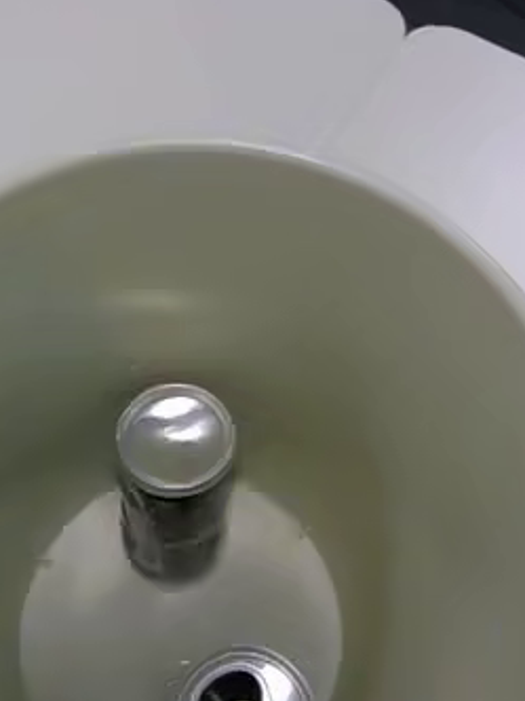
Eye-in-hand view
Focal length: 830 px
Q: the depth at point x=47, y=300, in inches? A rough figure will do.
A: 11 inches.
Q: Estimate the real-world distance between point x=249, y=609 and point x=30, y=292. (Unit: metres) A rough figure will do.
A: 0.20 metres.
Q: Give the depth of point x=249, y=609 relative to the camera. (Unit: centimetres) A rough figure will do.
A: 40 centimetres.
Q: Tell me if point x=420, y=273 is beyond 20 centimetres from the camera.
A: Yep.
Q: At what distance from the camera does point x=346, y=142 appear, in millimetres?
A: 574 millimetres.
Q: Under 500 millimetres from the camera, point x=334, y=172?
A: Yep.
